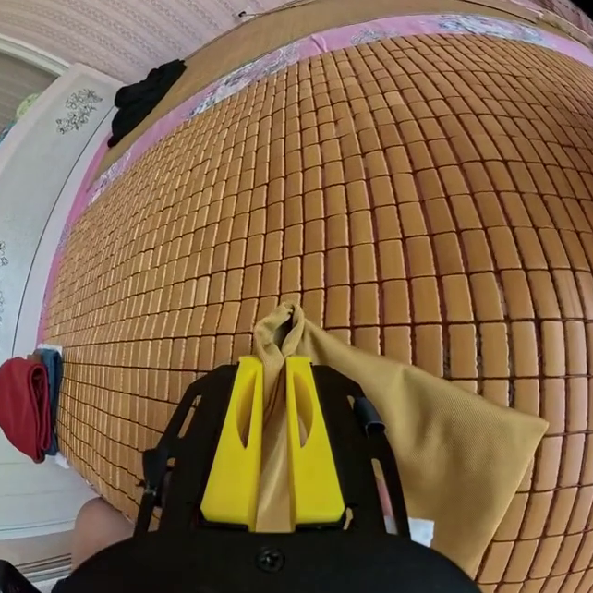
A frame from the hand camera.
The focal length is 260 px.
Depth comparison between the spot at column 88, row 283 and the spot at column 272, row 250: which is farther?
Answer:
the spot at column 88, row 283
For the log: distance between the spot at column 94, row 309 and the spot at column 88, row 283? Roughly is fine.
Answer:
111 millimetres
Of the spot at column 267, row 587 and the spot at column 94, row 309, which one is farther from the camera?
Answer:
the spot at column 94, row 309
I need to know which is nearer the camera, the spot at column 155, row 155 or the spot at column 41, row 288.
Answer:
the spot at column 155, row 155
